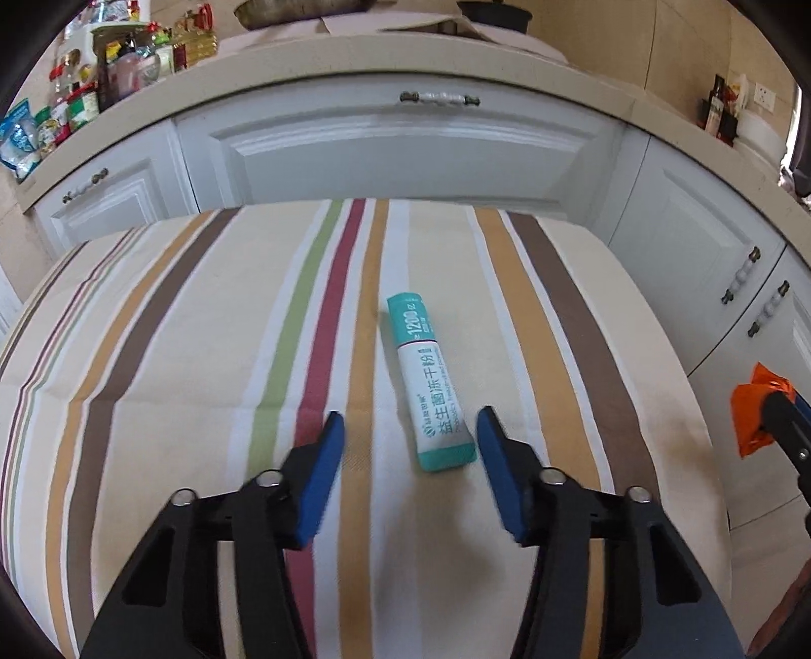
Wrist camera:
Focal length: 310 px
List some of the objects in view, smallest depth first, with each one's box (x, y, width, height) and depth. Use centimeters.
1. teal white sachet: [387, 292, 89, 179], 12.1 cm
2. white kitchen cabinet: [177, 74, 449, 150], 38.8 cm

